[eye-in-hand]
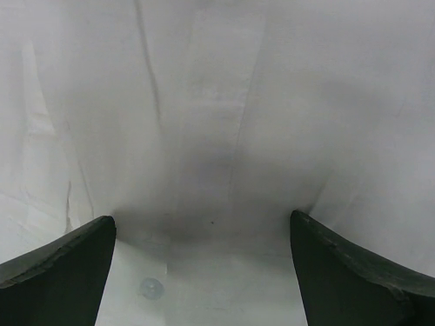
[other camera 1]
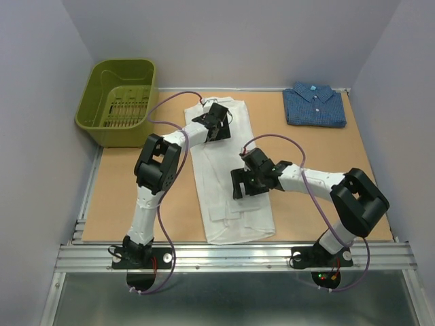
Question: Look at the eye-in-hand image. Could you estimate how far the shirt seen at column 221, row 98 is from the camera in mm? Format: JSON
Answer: {"answer_mm": 124}

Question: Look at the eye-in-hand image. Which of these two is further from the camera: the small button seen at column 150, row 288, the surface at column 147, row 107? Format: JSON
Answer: {"answer": "small button seen at column 150, row 288"}

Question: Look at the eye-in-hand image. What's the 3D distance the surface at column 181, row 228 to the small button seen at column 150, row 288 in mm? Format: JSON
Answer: {"answer_mm": 44}

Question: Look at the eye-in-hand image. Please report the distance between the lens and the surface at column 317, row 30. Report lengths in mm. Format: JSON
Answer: {"answer_mm": 109}

